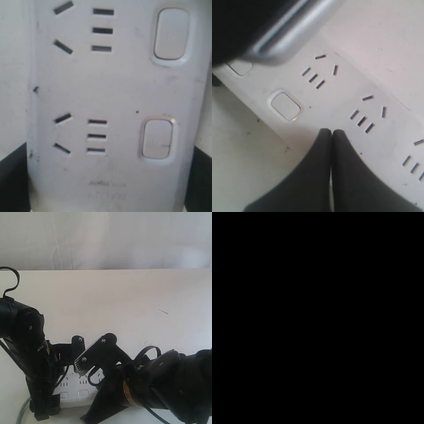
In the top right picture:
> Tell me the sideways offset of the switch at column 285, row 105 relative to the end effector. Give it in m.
Left: 0.03 meters.
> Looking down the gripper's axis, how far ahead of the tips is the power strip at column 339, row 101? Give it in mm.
About 32 millimeters.
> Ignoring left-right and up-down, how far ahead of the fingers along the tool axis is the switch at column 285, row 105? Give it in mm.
About 27 millimeters.
